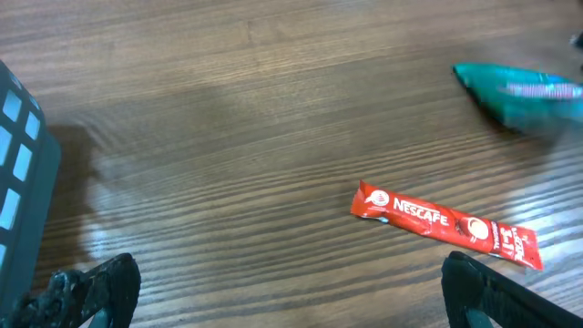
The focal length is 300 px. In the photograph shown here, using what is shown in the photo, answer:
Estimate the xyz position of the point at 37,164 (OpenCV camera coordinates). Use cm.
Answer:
(-20.0, 0.0, 23.0)

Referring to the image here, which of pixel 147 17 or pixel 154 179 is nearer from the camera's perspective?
pixel 154 179

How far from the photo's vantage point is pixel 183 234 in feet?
0.79

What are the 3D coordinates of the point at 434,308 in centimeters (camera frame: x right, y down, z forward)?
(10.5, 10.7, 21.9)

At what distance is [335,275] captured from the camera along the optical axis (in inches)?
9.00

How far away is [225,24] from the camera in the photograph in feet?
1.22

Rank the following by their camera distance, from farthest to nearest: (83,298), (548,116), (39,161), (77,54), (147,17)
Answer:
(147,17)
(77,54)
(548,116)
(39,161)
(83,298)

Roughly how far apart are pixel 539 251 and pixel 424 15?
12.32 inches

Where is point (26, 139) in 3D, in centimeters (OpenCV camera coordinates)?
(-20.0, -1.9, 22.0)

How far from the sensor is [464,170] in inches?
10.90

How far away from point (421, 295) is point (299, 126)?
0.18 metres

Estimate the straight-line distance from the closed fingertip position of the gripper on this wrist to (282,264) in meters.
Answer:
0.14

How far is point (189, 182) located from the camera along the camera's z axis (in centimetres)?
26.4

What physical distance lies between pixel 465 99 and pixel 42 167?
1.342 ft

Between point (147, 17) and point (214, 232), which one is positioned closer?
point (214, 232)

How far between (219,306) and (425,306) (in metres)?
0.15

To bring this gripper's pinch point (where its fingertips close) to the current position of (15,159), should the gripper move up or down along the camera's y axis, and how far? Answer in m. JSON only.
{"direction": "up", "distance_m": 0.037}

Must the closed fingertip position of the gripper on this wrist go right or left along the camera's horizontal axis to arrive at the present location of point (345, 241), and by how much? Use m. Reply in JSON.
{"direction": "right", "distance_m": 0.044}

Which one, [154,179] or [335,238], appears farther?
[154,179]

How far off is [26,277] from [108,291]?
20.1 cm

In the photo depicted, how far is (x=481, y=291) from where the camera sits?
73mm

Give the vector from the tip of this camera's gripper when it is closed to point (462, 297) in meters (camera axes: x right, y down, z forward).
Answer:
(0.047, 0.002, -0.016)

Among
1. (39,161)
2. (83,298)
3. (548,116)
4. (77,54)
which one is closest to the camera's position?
(83,298)

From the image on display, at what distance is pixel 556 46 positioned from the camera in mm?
369

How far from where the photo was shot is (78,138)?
0.28 meters

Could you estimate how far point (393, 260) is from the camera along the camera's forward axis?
0.23 meters

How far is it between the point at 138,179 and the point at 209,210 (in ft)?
0.24
